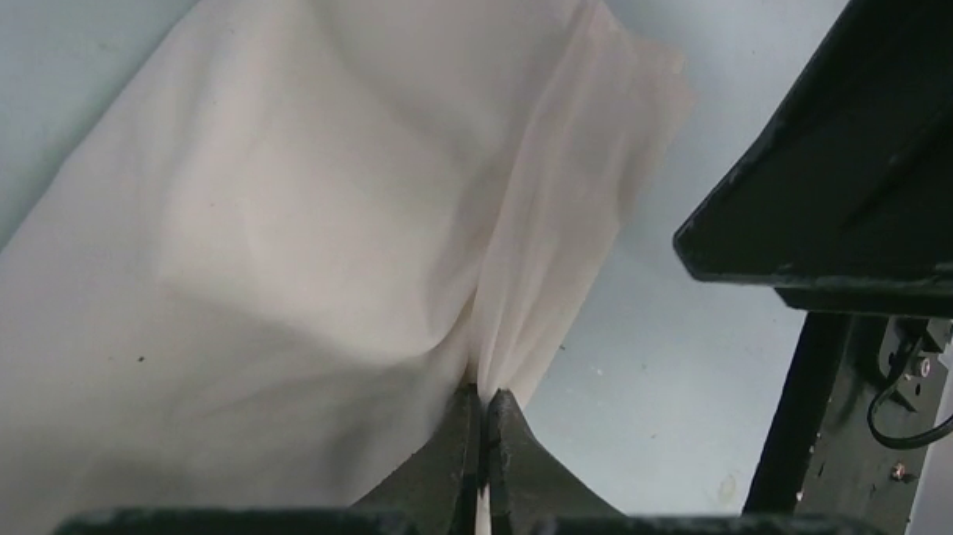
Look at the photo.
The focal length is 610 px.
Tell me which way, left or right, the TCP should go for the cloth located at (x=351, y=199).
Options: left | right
left
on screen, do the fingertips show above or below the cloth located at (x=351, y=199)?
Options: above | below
below
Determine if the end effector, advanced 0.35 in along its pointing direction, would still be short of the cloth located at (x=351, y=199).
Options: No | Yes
Yes
